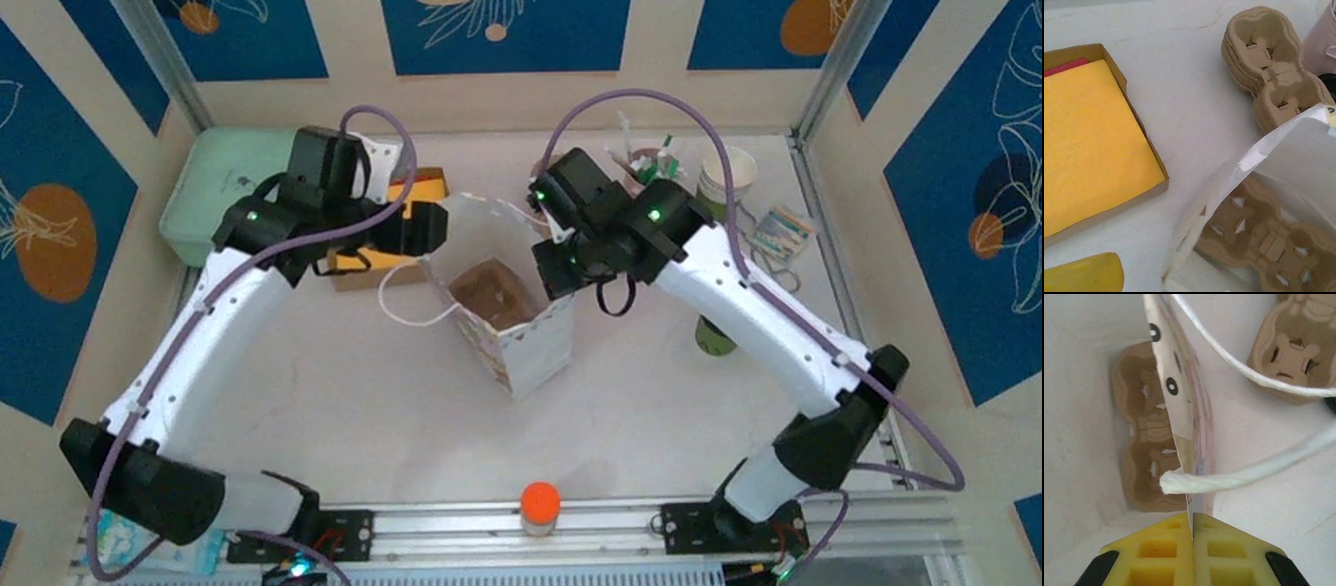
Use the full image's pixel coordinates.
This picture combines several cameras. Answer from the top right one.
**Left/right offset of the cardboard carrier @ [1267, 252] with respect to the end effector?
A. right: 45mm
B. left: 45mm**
A

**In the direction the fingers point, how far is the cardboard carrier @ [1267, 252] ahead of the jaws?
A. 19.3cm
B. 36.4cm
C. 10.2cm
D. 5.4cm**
A

